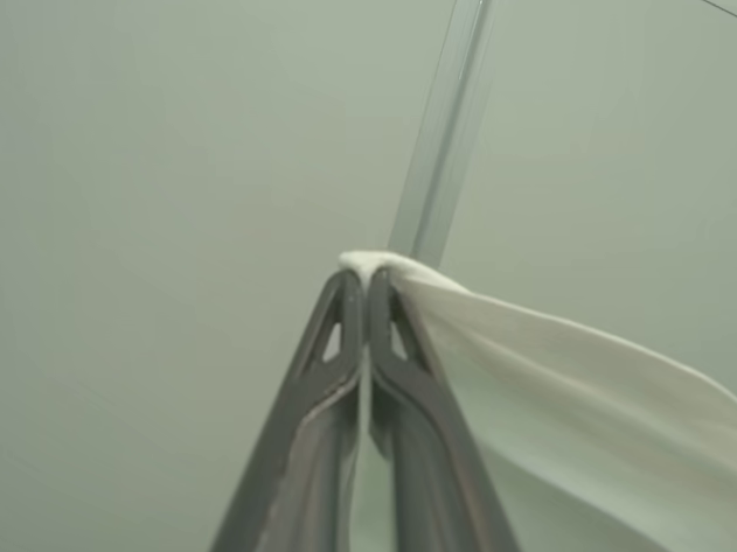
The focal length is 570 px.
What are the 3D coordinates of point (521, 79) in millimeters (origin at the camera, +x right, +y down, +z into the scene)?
(183, -236, 685)

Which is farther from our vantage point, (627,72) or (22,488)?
(627,72)

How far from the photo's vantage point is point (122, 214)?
57.9 centimetres

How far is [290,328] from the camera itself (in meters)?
0.645

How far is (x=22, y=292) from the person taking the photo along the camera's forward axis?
22.02 inches

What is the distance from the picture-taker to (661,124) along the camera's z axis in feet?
2.450

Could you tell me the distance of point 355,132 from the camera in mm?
640

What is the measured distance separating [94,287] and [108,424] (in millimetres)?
148

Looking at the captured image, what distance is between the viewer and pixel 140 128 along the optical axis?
57.4 centimetres

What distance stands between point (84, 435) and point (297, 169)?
0.364m

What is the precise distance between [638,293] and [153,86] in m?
0.654

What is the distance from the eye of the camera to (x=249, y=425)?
0.645 m

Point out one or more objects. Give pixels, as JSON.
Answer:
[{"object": "garment", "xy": [626, 439]}]

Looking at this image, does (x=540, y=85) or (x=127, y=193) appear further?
(x=540, y=85)

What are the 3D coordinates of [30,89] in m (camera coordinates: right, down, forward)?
(-0.333, -0.185, 0.539)

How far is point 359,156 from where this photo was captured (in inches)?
25.37

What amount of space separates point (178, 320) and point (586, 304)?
0.512 metres
